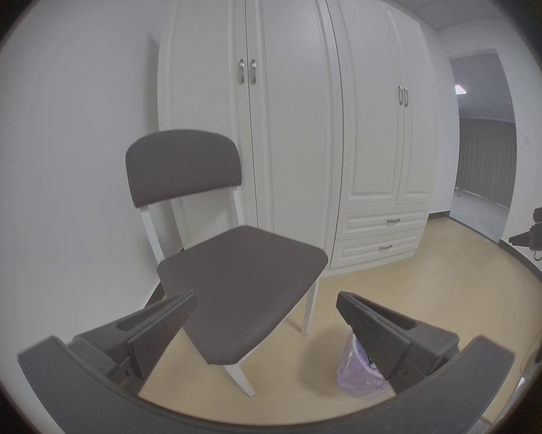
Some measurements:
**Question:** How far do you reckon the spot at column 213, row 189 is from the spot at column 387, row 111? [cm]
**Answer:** My estimate is 88.8 centimetres.

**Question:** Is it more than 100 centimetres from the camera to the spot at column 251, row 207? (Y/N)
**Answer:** N

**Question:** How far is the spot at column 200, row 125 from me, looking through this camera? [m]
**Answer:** 0.537 metres or so.

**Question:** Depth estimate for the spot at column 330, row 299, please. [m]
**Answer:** Estimated at 0.752 metres.

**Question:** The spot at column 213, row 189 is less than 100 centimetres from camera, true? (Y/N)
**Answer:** Y

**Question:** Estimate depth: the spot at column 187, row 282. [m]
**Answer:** The spot at column 187, row 282 sits about 0.323 metres away.

